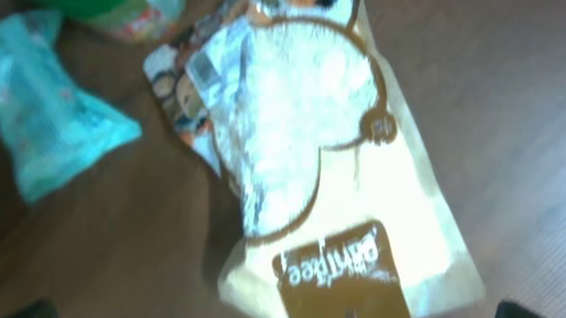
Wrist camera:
**If I'm looking through this camera, how far away is the surface at (x=329, y=200), in cm?**
24.6 centimeters from the camera.

**Could you estimate how far the surface at (x=252, y=240) is from the camera, in cm?**
23.9 centimeters.

**Estimate how far from the lens the surface at (x=167, y=222) is. Use cm.**
About 29.4 centimeters.

**Need depth of the surface at (x=317, y=124) from the camera. Use cm.**
Estimated at 25.4 centimeters.

